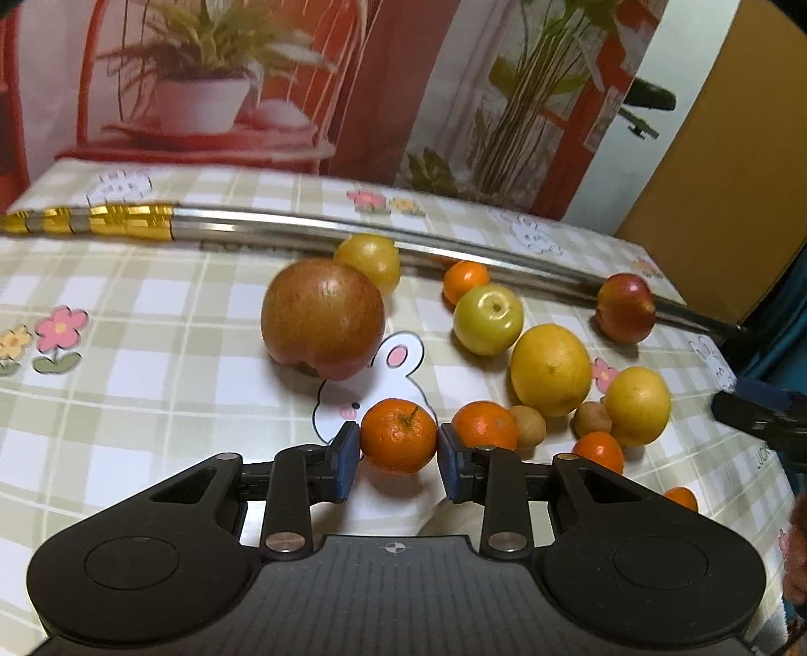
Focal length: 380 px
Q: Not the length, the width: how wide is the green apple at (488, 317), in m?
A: I'd put it at 0.047 m.
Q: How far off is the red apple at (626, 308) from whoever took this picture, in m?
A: Approximately 0.288 m.
